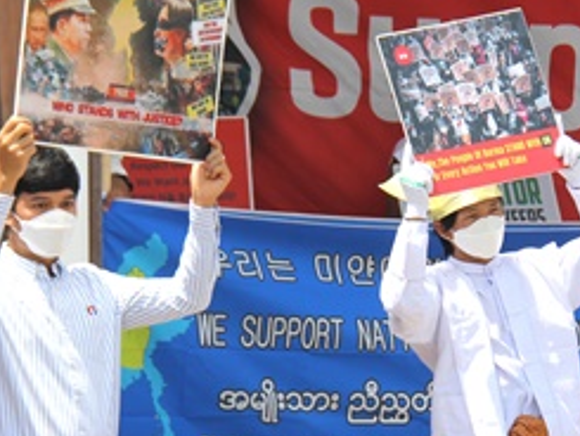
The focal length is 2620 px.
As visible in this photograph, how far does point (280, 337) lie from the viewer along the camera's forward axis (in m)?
9.52

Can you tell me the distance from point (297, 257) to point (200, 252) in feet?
7.14

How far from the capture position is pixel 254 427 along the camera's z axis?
371 inches

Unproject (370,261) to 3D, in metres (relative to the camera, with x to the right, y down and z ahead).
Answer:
(0.30, 0.16, 9.77)

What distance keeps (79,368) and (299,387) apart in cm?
254

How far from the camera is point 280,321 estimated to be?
9529 mm

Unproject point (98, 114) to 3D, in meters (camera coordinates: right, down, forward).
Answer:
(-0.55, -0.29, 7.49)

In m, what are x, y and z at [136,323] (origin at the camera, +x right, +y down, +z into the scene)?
(-0.44, 0.30, 7.50)

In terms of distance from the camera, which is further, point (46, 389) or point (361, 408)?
point (361, 408)

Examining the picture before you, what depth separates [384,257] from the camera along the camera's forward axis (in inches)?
386

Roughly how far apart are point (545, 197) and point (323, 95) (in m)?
1.00

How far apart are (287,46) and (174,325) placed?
1.57 m

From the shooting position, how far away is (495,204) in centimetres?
784

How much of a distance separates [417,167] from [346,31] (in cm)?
297

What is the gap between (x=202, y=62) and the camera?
7651mm

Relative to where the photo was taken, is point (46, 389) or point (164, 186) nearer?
point (46, 389)

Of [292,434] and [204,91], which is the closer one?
[204,91]

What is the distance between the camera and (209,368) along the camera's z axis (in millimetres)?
9358

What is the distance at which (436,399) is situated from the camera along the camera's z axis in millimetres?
7722

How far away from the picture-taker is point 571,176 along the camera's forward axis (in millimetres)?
7798

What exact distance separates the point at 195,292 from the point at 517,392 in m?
1.00
